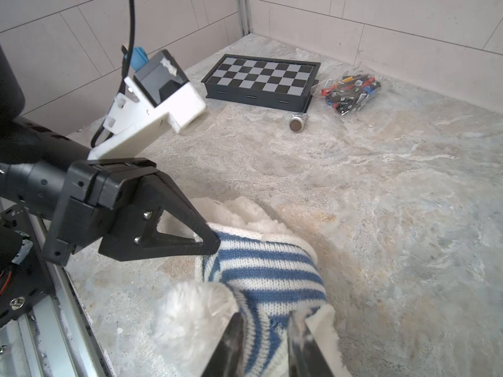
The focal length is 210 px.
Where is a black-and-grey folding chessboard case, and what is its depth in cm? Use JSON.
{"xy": [262, 81], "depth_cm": 46.7}
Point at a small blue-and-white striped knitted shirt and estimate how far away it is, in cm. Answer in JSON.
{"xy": [270, 275], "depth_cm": 16.7}
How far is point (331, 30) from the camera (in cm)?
55.7
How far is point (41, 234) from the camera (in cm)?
35.0
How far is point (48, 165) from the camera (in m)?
0.145
